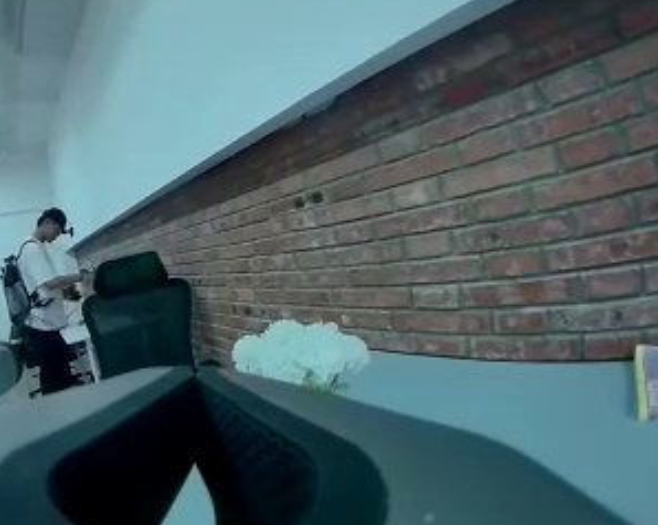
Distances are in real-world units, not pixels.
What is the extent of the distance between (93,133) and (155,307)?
1506 millimetres

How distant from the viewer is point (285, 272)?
3.672 feet

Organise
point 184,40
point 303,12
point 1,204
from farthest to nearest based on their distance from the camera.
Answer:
point 1,204 → point 184,40 → point 303,12

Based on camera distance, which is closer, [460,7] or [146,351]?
[460,7]

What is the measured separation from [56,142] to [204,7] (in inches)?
143.99

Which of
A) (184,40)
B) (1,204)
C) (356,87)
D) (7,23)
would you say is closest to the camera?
(356,87)

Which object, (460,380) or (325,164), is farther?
(325,164)

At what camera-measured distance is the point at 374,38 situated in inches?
23.42

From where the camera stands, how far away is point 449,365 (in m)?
0.81

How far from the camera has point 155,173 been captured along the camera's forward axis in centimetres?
129.0

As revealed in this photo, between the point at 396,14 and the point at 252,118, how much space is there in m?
0.46

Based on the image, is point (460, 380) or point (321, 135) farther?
point (321, 135)

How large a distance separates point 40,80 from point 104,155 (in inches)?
70.49

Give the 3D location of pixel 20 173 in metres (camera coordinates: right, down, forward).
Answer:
(-3.922, -1.090, 2.966)

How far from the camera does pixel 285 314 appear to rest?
1.17 meters

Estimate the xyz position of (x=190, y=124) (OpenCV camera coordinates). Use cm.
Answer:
(-46.7, -49.1, 104.0)

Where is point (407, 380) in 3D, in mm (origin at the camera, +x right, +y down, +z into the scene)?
(181, 261, 777)

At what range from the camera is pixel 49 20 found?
5.013 ft

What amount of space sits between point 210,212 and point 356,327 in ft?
2.50

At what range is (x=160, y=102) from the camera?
1147 millimetres

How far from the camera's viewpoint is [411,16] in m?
0.54

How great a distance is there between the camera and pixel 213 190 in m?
1.27

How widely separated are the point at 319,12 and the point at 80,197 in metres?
2.83
